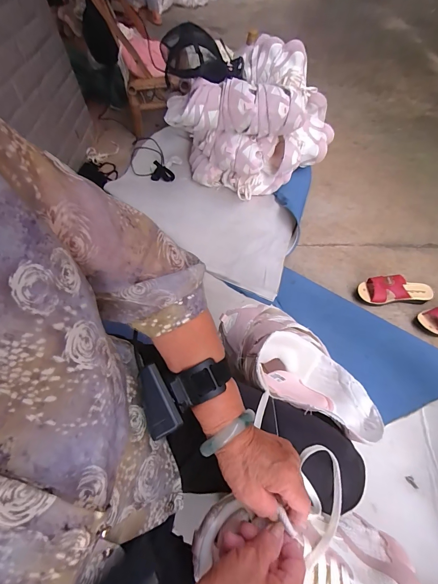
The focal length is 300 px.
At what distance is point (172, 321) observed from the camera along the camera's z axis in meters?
0.295

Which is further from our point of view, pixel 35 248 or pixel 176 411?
pixel 176 411

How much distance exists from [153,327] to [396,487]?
2.388ft

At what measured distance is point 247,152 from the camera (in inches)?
39.25

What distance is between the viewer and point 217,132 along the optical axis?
3.303 ft

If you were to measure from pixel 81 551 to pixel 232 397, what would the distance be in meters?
0.163

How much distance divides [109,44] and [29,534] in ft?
5.748

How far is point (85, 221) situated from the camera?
232 mm

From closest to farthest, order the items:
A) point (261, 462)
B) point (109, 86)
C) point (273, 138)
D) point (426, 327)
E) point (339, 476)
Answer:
point (261, 462)
point (339, 476)
point (426, 327)
point (273, 138)
point (109, 86)

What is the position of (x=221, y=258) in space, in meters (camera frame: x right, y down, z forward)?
(0.007, -0.112, 0.991)

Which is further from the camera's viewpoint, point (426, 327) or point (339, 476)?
point (426, 327)

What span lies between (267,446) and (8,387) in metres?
0.230

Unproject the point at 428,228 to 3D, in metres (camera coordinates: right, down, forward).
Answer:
(0.780, -0.236, 1.111)

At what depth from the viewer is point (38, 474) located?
0.184 m

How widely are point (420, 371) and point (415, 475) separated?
0.776 feet

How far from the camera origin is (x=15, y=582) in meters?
0.168

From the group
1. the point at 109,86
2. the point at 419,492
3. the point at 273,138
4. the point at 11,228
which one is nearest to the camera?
the point at 11,228

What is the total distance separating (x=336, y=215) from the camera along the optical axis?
3.682ft

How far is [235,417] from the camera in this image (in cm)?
29.8

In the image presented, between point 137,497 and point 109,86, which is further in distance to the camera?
point 109,86

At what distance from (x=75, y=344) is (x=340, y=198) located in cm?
123.3

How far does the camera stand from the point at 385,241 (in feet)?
3.524

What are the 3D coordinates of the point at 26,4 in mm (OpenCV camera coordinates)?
(-562, -840, 871)
